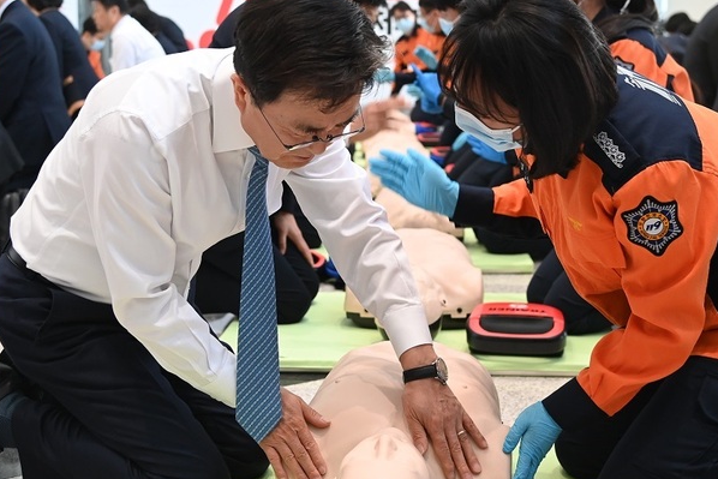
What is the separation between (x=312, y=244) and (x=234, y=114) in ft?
7.62

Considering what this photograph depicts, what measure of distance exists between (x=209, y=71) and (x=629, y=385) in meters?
0.88

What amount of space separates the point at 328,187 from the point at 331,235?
100 mm

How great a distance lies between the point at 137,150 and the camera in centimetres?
162

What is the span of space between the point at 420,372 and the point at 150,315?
1.68 feet

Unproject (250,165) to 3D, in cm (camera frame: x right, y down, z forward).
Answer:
(-19, -13, 175)

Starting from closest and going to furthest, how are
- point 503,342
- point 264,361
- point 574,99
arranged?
point 574,99 < point 264,361 < point 503,342

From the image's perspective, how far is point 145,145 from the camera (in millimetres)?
1622

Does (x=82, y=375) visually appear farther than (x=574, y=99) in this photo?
Yes

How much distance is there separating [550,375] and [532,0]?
1481mm

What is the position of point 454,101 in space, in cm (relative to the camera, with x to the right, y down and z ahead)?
(15, -22, 160)

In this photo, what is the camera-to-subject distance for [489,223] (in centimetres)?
226

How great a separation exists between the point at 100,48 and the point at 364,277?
8.53 metres

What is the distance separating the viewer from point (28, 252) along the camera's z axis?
1.90 metres

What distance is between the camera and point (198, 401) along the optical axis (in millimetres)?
2095

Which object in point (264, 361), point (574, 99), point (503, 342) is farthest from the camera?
point (503, 342)

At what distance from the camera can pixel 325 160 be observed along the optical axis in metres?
1.97

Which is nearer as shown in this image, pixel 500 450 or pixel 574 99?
pixel 574 99

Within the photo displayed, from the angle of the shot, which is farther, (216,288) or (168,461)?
(216,288)

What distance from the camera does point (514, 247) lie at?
4.16 metres

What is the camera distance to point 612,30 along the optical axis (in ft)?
9.53

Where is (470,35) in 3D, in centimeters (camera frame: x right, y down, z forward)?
(17, -30, 149)

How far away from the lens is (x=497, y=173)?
13.9 ft
